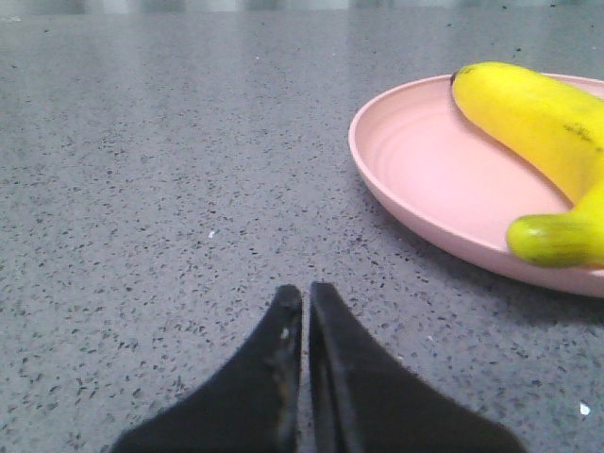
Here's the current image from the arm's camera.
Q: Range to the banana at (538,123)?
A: 23.6 cm
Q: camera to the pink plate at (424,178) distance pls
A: 25.3 cm
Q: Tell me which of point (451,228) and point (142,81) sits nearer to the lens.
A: point (451,228)
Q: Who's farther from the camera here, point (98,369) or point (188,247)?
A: point (188,247)
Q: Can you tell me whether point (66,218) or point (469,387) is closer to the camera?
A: point (469,387)
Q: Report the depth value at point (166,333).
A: 17.2 cm
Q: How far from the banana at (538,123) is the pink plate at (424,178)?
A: 6.1 cm
